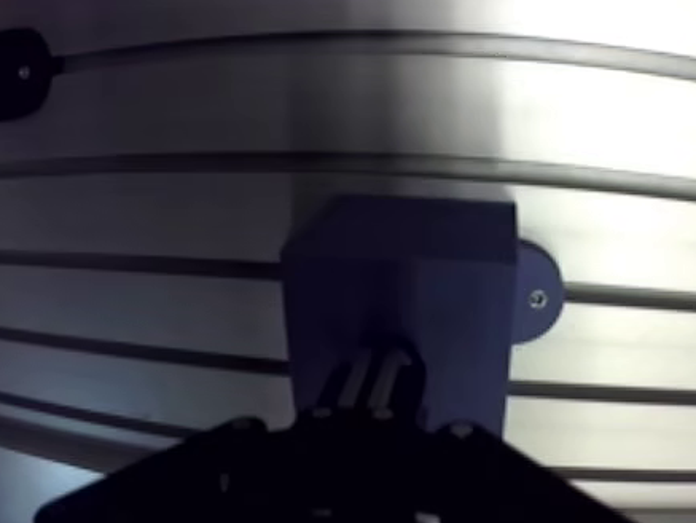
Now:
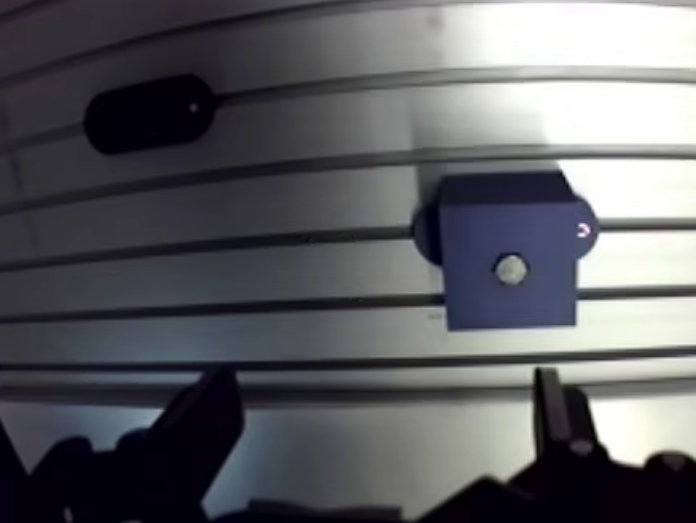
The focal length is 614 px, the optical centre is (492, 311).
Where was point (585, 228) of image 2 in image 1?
[541, 297]
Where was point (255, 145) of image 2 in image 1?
[94, 130]
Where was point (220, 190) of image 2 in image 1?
[56, 187]
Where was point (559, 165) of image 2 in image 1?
[514, 193]
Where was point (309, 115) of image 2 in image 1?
[158, 91]
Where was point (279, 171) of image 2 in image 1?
[123, 167]
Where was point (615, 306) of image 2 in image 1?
[573, 410]
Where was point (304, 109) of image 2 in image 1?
[153, 82]
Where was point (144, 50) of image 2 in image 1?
out of view
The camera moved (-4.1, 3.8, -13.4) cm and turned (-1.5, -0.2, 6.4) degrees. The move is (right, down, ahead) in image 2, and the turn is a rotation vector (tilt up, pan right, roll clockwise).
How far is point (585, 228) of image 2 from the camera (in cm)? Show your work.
Same point in image 1: (541, 297)
Lens distortion: small
Without the rotation = (541, 297) rotated by (1.5, 0.2, -6.4) degrees = (540, 275)
Disparity in y = 275 - 228 = 47 px
Pixels from centre = 275 - 311 = -36 px
Depth = (focal length * move down - pixels from centre * move ahead) / disparity = (614 * 3.8 - (-36) * (-13.4)) / 47 = (2333.2 - 482.4) / 47 = 1850.8 / 47 = 39.4 cm
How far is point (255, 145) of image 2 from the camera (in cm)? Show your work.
Same point in image 1: (94, 130)
Lens distortion: too large to triangulate
Depth by eye ≈ 36.6 cm
